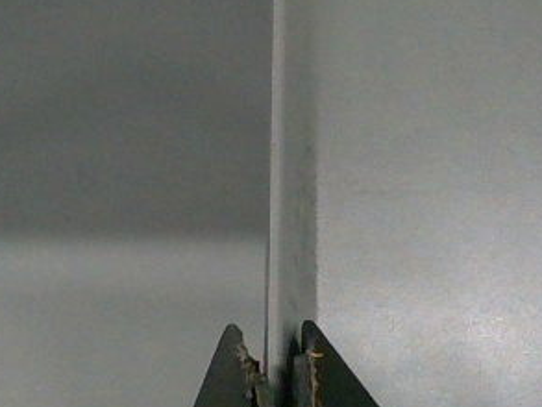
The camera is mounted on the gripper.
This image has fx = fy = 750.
The spot at (381, 154): less than 7.3 centimeters from camera?
=> no
The spot at (380, 12): less than 20 centimeters from camera?
=> yes
The spot at (418, 39): less than 9 centimeters from camera?
=> no
The spot at (324, 6): less than 5 centimeters from camera?
=> no
